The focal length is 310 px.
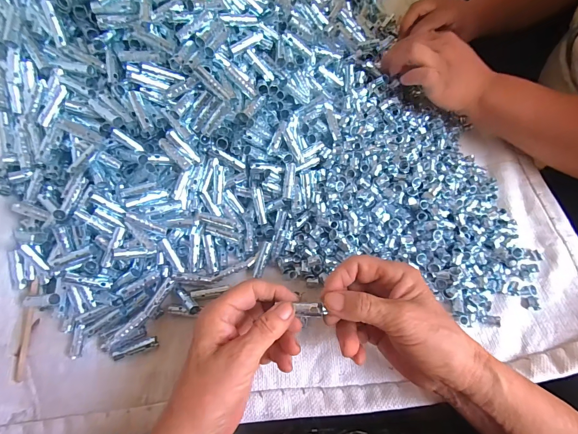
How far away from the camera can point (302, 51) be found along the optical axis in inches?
13.93

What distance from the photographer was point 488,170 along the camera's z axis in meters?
0.391

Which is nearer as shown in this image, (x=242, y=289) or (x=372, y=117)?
(x=242, y=289)

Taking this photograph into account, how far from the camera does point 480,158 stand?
1.308ft

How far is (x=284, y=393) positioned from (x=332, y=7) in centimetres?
49.2

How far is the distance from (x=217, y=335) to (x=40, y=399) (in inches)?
7.88

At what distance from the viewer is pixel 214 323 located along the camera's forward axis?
22.6 cm

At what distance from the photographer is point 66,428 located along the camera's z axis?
0.267m

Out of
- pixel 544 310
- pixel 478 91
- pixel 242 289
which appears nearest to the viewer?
pixel 242 289

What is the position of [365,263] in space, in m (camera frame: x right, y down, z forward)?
(0.063, 0.038, 0.249)

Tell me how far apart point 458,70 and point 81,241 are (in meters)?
0.438

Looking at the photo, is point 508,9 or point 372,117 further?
point 508,9

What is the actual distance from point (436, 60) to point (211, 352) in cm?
37.4

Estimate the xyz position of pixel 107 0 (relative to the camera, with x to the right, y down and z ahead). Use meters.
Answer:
(-0.163, -0.195, 0.276)

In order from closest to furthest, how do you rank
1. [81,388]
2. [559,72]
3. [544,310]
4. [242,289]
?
1. [242,289]
2. [81,388]
3. [544,310]
4. [559,72]

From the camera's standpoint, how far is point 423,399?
0.262 meters

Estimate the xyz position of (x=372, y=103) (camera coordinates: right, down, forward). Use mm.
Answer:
(103, -139, 375)

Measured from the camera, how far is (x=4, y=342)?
28.7 cm

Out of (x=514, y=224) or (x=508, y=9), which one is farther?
(x=508, y=9)

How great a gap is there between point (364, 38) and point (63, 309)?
1.646ft

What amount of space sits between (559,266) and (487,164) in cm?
14.2

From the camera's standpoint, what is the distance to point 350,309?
223 mm

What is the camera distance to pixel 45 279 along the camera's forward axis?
0.303 metres
